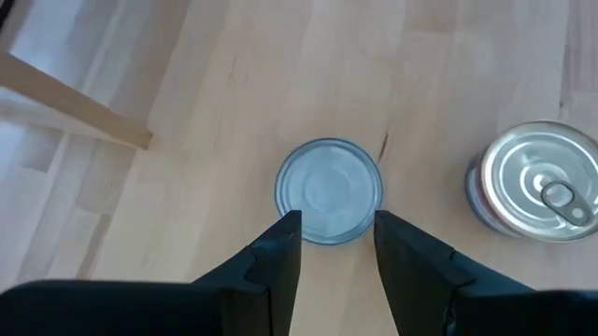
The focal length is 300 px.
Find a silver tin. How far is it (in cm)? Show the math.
Pixel: (533, 174)
Edge pixels: (531, 122), (531, 237)
Size in the image = 237 - 122 = 115 px
True size ≈ 8.1 cm
Depth = focal length · true size / size in the image = 300 · 8.1 / 115 = 21.1 cm
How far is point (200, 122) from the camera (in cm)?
30.0
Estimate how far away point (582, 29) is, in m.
0.268
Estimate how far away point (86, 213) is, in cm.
29.4
